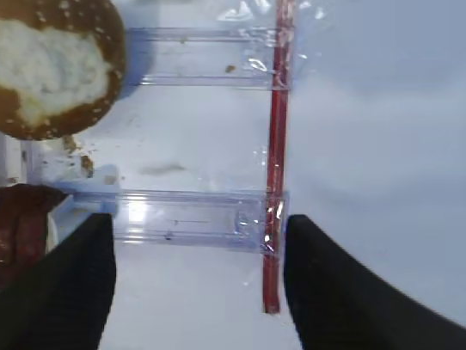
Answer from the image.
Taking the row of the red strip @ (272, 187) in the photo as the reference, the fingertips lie below it.
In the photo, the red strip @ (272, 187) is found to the right of the gripper.
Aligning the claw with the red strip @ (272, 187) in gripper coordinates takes 4.9 cm to the right and 6.1 cm down.
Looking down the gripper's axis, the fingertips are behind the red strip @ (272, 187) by 14.2 cm.
